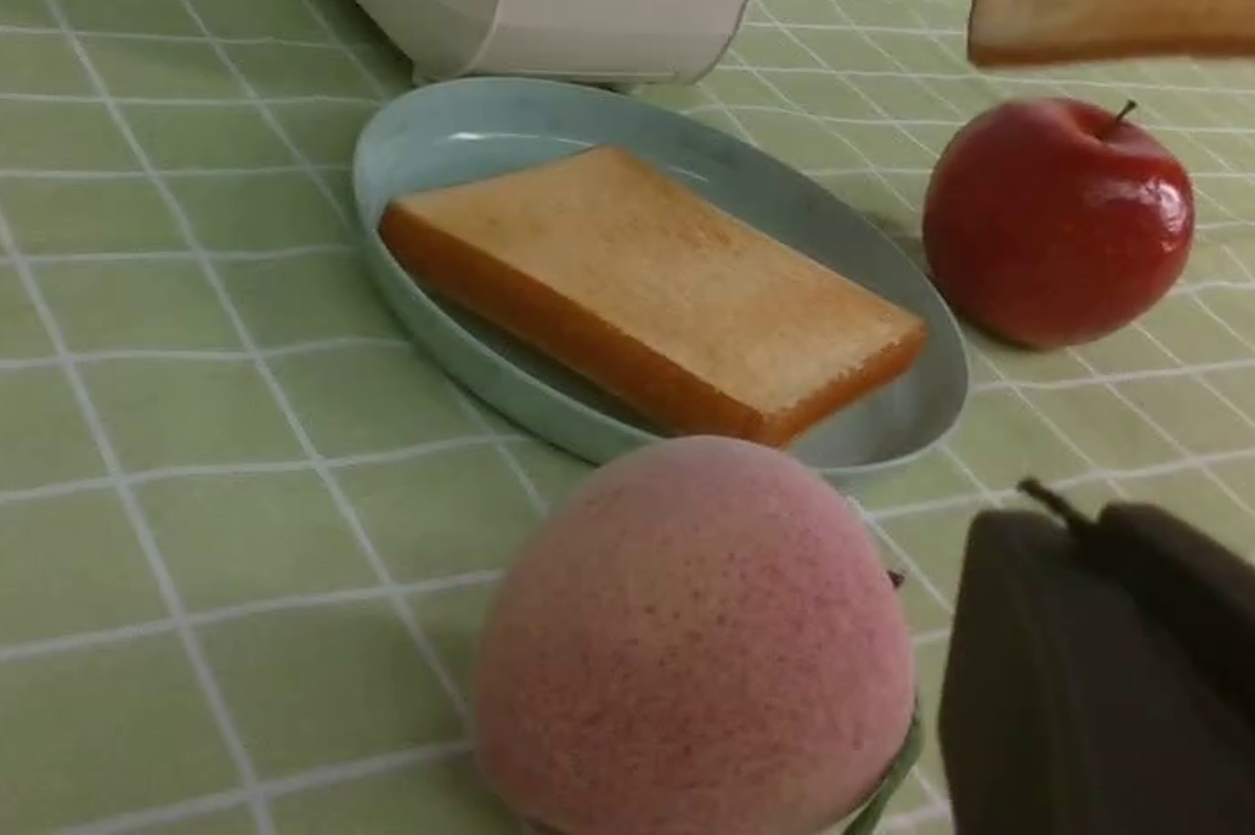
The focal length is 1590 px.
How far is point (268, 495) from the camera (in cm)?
35.3
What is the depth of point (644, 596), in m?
0.215
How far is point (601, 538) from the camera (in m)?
0.225
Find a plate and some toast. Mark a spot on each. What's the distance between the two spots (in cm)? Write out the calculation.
Plate: at (476, 127), depth ≈ 51.1 cm
Toast: at (718, 330), depth ≈ 41.1 cm
Difference across the image ≈ 8.4 cm
Depth difference = 51.1 - 41.1 = 10.0 cm
Distance = √(difference across the image² + depth difference²) = √(8.4² + 10.0²) = 13.1 cm
